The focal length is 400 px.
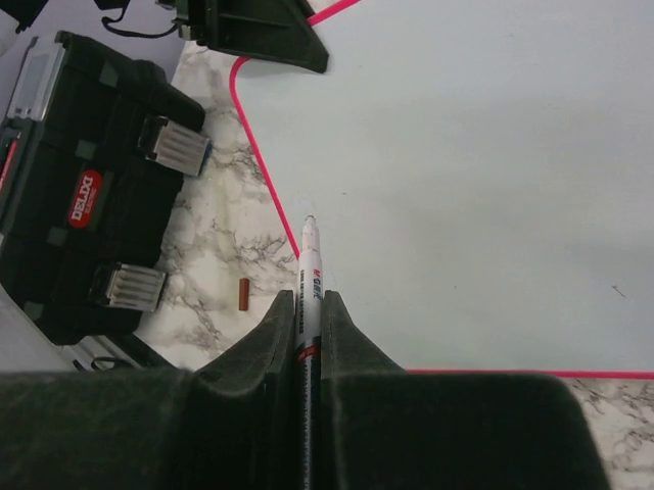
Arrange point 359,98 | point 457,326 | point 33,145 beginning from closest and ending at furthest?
point 359,98 < point 457,326 < point 33,145

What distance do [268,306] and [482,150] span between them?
1.072ft

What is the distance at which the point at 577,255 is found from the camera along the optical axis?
0.856 feet

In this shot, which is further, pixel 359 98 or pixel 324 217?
pixel 324 217

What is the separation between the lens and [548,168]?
251mm

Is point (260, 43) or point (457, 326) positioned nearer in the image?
point (260, 43)

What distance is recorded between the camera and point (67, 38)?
1.625 ft

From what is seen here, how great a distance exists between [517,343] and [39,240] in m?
0.555

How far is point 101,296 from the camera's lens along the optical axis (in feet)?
1.854

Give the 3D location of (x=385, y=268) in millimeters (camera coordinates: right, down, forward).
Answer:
(46, 18, 332)

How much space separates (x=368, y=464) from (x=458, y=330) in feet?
1.023

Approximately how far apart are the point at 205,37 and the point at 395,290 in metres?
0.238

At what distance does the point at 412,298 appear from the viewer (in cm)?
33.1

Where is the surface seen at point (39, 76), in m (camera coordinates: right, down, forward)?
(-0.383, -0.226, 0.523)

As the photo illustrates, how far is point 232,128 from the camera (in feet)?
2.003

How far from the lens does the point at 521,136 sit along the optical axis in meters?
0.251

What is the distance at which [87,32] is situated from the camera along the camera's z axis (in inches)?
26.09

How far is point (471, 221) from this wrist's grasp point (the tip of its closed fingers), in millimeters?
177

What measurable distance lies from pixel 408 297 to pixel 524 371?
0.348 feet

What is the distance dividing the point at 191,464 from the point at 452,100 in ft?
0.893

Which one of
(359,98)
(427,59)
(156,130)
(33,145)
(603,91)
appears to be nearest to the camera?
(603,91)

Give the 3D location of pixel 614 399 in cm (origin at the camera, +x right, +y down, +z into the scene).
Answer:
(21.3, 11.4, 29.6)

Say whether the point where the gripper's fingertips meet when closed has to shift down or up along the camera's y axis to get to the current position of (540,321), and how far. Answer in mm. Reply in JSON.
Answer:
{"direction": "down", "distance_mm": 34}

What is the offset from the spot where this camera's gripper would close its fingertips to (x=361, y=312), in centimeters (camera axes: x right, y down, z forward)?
(3.4, 3.9, 21.2)

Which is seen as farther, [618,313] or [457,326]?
[457,326]

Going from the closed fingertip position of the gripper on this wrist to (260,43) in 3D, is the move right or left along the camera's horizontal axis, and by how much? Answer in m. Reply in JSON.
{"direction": "left", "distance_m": 0.042}

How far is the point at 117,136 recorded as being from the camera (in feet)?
1.768
